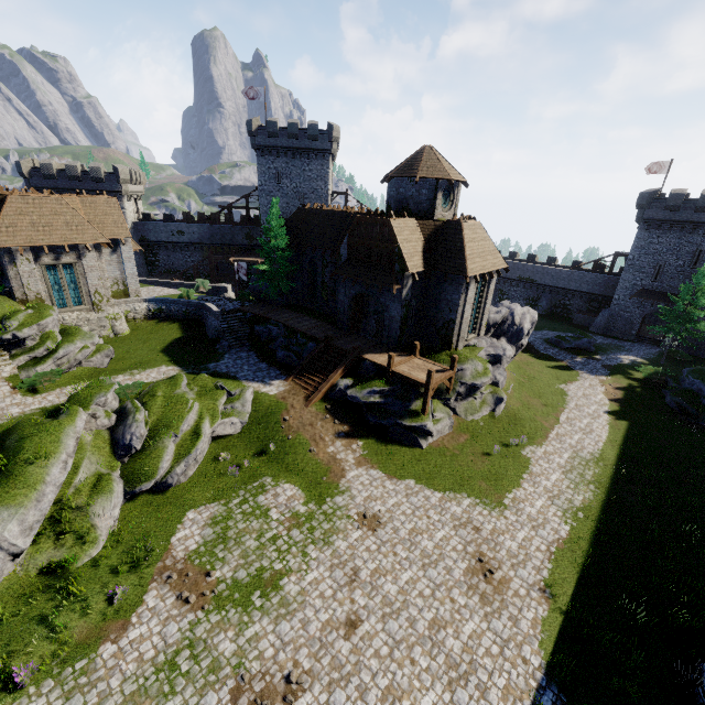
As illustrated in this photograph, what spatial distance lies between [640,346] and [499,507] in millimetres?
37505

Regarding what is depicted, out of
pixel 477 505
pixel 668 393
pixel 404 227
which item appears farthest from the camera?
pixel 668 393

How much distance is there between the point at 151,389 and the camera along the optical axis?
21.6 metres

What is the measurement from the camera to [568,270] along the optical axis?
5028 centimetres

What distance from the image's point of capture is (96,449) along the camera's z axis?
57.2ft

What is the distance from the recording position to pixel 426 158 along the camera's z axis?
84.0 feet

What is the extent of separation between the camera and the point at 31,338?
74.4 feet

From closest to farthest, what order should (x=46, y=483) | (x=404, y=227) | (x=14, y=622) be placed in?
1. (x=14, y=622)
2. (x=46, y=483)
3. (x=404, y=227)

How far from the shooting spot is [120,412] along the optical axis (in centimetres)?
1919

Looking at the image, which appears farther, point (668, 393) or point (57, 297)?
point (668, 393)

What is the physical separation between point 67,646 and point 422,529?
13796mm

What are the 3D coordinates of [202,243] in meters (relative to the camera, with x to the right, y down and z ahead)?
(-22.23, -16.04, 52.12)

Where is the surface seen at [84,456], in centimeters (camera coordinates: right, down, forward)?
(-1281, 497, 1683)

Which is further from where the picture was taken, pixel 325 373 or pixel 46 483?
pixel 325 373

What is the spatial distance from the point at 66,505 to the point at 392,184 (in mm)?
27071

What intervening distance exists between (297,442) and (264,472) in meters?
2.57

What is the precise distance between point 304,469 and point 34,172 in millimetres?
51557

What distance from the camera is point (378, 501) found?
18.1 metres

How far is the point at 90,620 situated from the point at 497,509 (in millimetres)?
17619

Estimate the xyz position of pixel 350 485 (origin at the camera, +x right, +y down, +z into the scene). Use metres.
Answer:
(-0.09, 7.18, 19.06)

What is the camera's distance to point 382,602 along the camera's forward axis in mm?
13633

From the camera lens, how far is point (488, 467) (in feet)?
68.7

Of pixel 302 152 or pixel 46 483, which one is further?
pixel 302 152
